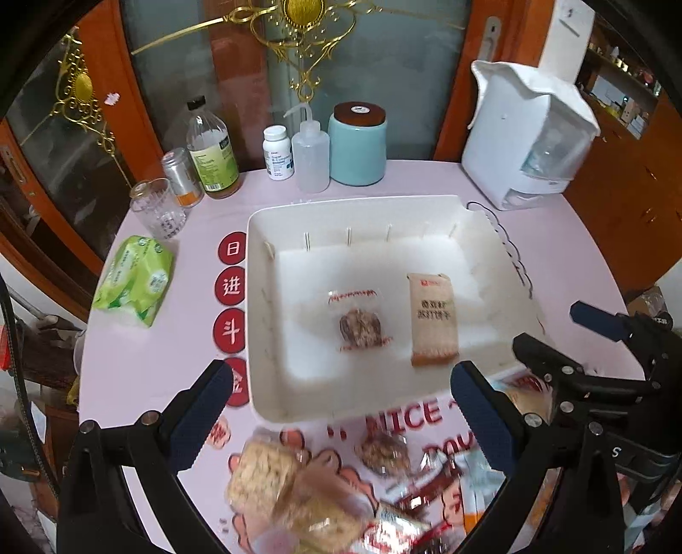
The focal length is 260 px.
1. How much further from the camera does the spot at column 472, row 350 appear to be than the spot at column 403, row 452? No need to be exact. Answer in a sentence.
Taking the spot at column 403, row 452 as the reference, the spot at column 472, row 350 is farther away by 78 mm.
2. How much further from the camera does the spot at column 252, row 145 appear to be than the spot at column 521, row 376? No need to be exact. Answer in a sentence.
Taking the spot at column 521, row 376 as the reference, the spot at column 252, row 145 is farther away by 164 mm.
3. How much further from the camera does the spot at column 280, row 229 appear to be than the spot at column 447, row 419? No need to be exact. Answer in a sentence.
Taking the spot at column 447, row 419 as the reference, the spot at column 280, row 229 is farther away by 64 mm.
4. What depth would a depth sensor at the camera report for the pink bench near column 141, row 384? No need to be exact. Answer in a sentence.
The pink bench near column 141, row 384 has a depth from the camera of 270 mm.
5. Distance of the spot at column 389, row 335 from the lens? No need to be exact. Answer in a sentence.
The photo places the spot at column 389, row 335 at a depth of 318 mm.
